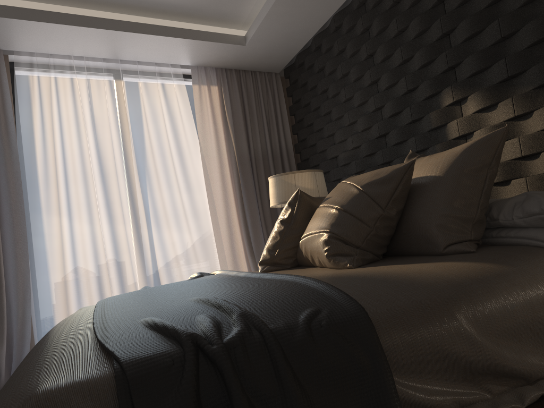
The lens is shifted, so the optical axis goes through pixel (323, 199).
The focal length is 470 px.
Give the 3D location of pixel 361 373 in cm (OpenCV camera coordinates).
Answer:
(8, 39, 105)

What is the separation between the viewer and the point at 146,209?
4.11 m

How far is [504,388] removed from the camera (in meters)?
1.24

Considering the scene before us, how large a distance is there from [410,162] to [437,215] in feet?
0.80

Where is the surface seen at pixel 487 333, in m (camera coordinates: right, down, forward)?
(0.44, 0.36, 1.25)

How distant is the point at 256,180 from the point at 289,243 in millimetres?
2421

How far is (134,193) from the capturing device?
400 cm

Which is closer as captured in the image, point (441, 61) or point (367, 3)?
point (441, 61)

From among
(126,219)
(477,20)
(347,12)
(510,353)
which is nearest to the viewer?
(510,353)

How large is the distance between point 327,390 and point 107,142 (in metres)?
3.54

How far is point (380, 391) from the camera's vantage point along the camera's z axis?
1036 millimetres

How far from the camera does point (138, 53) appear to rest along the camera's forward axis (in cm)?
402

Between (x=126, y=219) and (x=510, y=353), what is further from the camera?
(x=126, y=219)

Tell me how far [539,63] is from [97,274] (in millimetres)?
3481

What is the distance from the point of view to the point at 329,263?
1.86 metres

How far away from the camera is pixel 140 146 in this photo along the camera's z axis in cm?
414

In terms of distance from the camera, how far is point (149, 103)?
4224mm

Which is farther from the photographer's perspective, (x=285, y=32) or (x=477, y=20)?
(x=285, y=32)

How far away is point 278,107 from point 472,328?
3985mm

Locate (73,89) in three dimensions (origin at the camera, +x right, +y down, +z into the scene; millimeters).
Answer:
(-2055, -904, 3846)

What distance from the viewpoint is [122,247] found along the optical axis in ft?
12.7

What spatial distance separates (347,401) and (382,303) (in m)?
0.29

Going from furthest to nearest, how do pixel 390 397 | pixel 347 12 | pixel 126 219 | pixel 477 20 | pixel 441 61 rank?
pixel 126 219 → pixel 347 12 → pixel 441 61 → pixel 477 20 → pixel 390 397
